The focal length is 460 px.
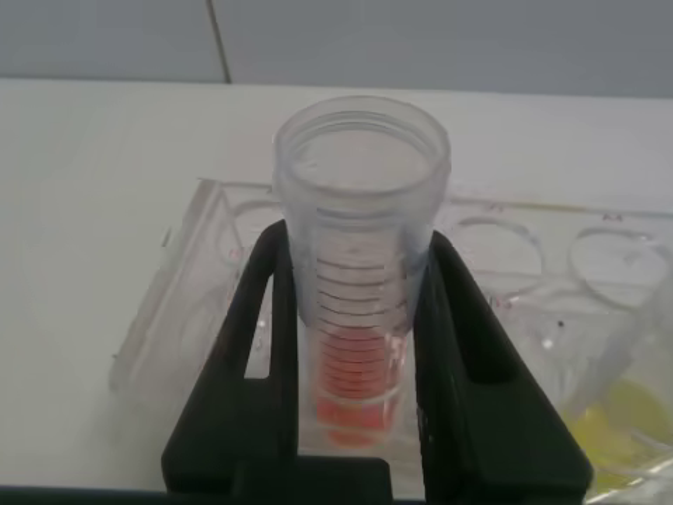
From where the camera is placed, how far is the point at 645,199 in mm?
248

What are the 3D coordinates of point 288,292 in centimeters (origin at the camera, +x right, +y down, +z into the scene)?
(-1.1, 0.9, 10.1)

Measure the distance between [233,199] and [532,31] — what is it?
0.206 meters

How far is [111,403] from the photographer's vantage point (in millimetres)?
186

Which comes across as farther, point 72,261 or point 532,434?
point 72,261

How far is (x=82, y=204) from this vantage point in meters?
0.262

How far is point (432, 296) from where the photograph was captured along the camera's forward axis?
0.100 metres

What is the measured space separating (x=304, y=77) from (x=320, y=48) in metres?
0.025

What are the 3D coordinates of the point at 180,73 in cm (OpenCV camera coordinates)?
(-11.8, -13.4, 33.7)

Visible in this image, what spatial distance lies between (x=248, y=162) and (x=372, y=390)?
0.622 ft

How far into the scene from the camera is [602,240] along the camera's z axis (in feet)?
0.763

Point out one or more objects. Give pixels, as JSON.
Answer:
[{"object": "clear rack", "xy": [191, 303]}]

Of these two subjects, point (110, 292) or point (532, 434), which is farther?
point (110, 292)

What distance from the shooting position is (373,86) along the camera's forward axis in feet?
1.061

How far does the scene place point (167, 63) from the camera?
333 millimetres

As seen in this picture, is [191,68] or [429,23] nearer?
[429,23]

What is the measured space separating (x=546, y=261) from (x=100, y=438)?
0.215 meters

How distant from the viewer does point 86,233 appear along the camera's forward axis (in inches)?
9.73
